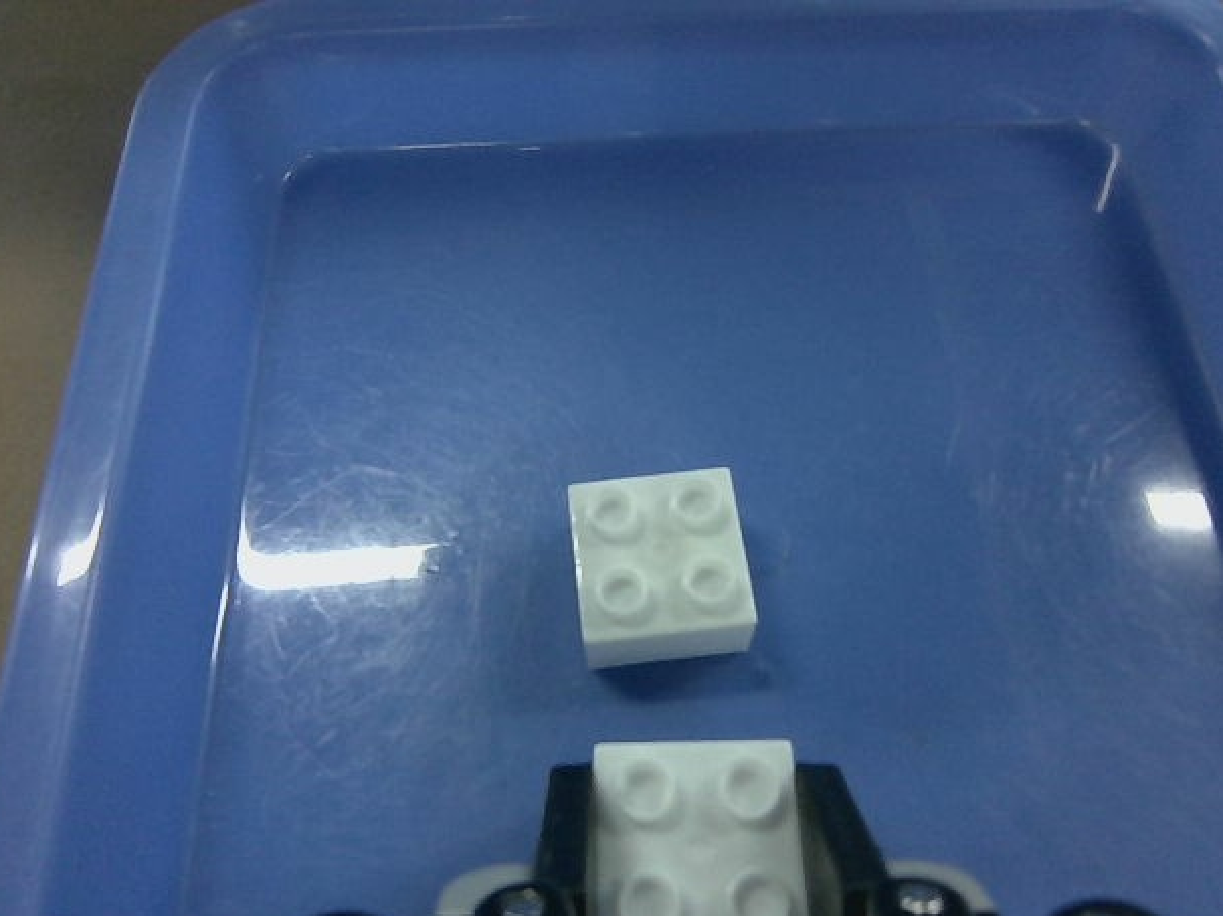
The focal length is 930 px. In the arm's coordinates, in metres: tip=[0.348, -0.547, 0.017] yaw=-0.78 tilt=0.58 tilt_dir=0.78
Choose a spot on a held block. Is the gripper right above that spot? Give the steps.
Held block: at (700, 852)
Going straight down, the gripper lands at: (696, 830)
Offset right in the image: about 0.000 m
Offset up in the image: about -0.006 m
Image right, in the arm's axes = (cos(yaw), sin(yaw)) = (cos(-0.78), sin(-0.78)) = (0.711, -0.703)
Image up, in the arm's axes = (-sin(yaw), cos(yaw)) = (0.703, 0.711)
Move = offset right * image right + offset up * image up = 0.000 * (0.711, -0.703) + (-0.006) * (0.703, 0.711) = (-0.004, -0.004) m
New position = tip + move = (0.348, -0.547) + (-0.004, -0.004) = (0.344, -0.551) m
Length of the move = sqrt((-0.004)^2 + (-0.004)^2) = 0.006 m
Lined up (within 0.02 m)? 0.006 < 0.02, so yes
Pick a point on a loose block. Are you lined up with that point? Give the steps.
Loose block: at (662, 569)
Going straight down, the gripper lands at: (696, 830)
Offset right in the image: about -0.004 m
Offset up in the image: about 0.044 m
Image right, in the arm's axes = (cos(yaw), sin(yaw)) = (cos(-0.78), sin(-0.78)) = (0.711, -0.703)
Image up, in the arm's axes = (-sin(yaw), cos(yaw)) = (0.703, 0.711)
Move = offset right * image right + offset up * image up = -0.004 * (0.711, -0.703) + 0.044 * (0.703, 0.711) = (0.028, 0.034) m
New position = tip + move = (0.348, -0.547) + (0.028, 0.034) = (0.376, -0.513) m
Length of the move = sqrt(0.028^2 + 0.034^2) = 0.044 m
Lined up (within 0.02 m)? 0.044 >= 0.02, so no
